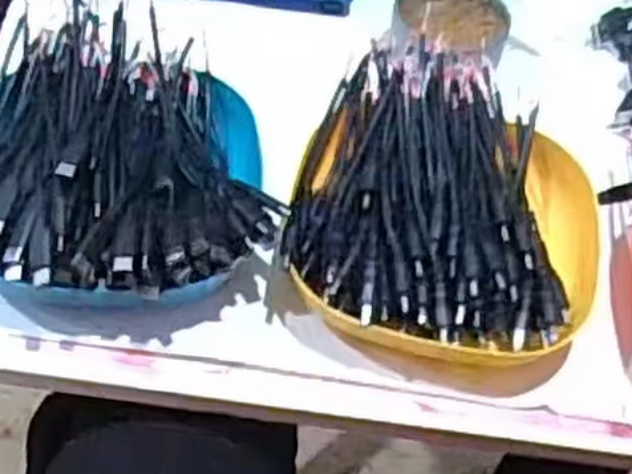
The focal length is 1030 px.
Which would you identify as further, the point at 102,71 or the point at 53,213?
the point at 102,71

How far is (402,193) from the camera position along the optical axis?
1.497 feet

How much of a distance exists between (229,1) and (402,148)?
177 millimetres

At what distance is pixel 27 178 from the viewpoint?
1.421 feet

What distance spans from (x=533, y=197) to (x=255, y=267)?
142mm

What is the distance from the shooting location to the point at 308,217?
1.471 feet

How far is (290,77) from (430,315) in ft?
0.64

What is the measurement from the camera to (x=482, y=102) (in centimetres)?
50.6

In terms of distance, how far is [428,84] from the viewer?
49.0 cm

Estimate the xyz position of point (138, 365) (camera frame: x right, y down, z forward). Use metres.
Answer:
(-0.075, 0.055, 0.435)

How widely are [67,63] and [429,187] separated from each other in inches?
7.21

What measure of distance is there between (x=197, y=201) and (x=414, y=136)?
10.7 centimetres

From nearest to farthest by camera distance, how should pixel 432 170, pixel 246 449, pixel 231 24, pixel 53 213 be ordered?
pixel 53 213 < pixel 432 170 < pixel 246 449 < pixel 231 24

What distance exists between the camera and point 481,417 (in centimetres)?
44.3

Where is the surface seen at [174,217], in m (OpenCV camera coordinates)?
(-0.060, -0.008, 0.431)

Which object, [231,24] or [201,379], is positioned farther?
[231,24]

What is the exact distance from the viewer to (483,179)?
0.47 metres

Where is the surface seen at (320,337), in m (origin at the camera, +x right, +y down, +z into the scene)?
(0.002, 0.044, 0.449)

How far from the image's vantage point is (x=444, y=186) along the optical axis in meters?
0.46

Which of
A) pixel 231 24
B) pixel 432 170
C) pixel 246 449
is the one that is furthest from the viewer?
pixel 231 24

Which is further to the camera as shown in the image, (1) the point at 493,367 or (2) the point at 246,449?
(2) the point at 246,449

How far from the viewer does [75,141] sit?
1.474 ft
